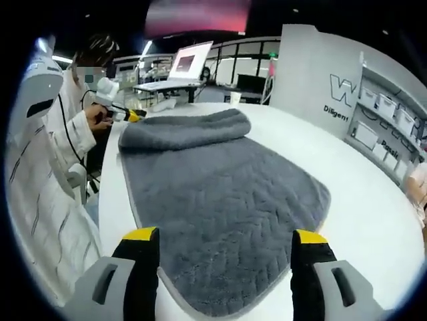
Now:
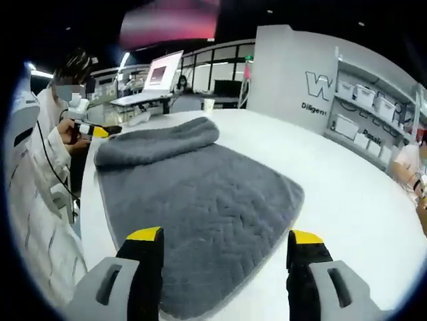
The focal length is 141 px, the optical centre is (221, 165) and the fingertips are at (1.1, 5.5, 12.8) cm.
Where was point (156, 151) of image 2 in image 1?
[186, 138]
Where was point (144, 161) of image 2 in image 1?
[173, 147]
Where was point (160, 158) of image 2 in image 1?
[191, 145]
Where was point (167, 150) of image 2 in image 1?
[197, 138]
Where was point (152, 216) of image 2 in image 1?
[185, 204]
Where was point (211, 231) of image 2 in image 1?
[249, 224]
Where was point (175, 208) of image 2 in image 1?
[210, 199]
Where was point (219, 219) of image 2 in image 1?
[255, 213]
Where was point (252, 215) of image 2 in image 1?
[287, 212]
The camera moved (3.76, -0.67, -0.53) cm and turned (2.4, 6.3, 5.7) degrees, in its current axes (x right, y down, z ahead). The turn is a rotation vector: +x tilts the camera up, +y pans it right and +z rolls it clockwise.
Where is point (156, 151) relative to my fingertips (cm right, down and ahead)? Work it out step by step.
Same point in image 1: (186, 138)
Lens distortion: too large to triangulate
Depth ≈ 31.1 cm
Right of the camera ≈ -15.5 cm
Down from the camera ≈ -3.4 cm
Offset = (right, down, depth) - fingertips = (-15.5, -3.4, 31.1) - (1.1, 5.5, 12.8) = (-16.6, -8.9, 18.3) cm
Between the fingers? no
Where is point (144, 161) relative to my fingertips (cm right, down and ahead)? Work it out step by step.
Same point in image 1: (173, 147)
Lens distortion: too large to triangulate
Depth ≈ 28.6 cm
Right of the camera ≈ -17.4 cm
Down from the camera ≈ -0.9 cm
Offset = (right, down, depth) - fingertips = (-17.4, -0.9, 28.6) - (1.1, 5.5, 12.8) = (-18.5, -6.4, 15.8) cm
Between the fingers? no
